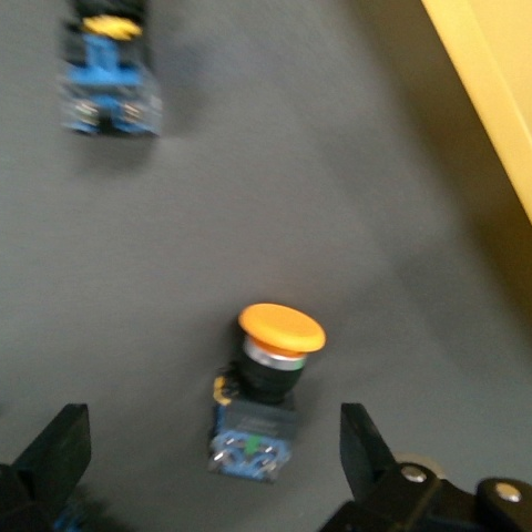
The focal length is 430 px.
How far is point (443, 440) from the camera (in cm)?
23.4
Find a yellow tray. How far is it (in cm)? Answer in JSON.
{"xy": [515, 50], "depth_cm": 18.7}
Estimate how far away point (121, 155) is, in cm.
19.1
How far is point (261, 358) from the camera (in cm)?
19.0
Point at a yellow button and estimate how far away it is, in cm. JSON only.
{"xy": [282, 329], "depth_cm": 18.7}
